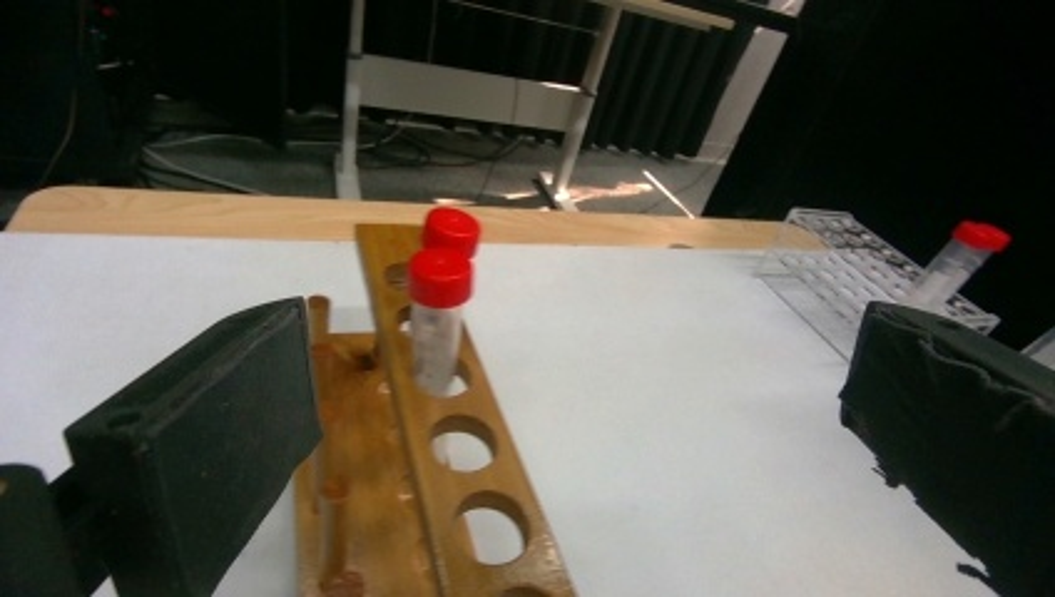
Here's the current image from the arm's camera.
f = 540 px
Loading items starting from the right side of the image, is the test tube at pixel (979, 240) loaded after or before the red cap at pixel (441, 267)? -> before
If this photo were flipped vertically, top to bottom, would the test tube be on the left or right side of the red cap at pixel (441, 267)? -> right
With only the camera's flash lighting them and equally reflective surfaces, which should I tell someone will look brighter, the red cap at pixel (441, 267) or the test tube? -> the red cap
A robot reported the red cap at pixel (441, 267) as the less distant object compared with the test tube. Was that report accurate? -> yes
